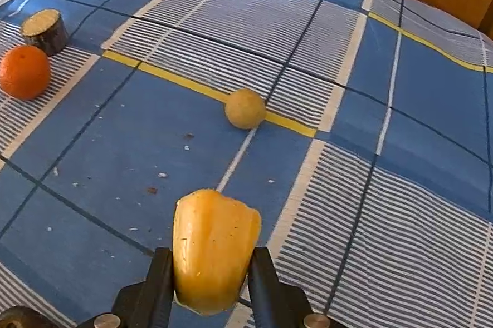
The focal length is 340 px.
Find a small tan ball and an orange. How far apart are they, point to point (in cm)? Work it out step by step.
Small tan ball: pixel (244, 110), depth ≈ 19.6 cm
Orange: pixel (24, 69), depth ≈ 19.8 cm
Offset across the image ≈ 14.7 cm
Depth offset = 19.8 − 19.6 = 0.2 cm
Total distance = √(offset across the image² + depth offset²) = √(14.7² + 0.2²) = 14.7 cm
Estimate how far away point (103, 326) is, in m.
0.073
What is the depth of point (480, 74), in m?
0.231
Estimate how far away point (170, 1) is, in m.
0.275
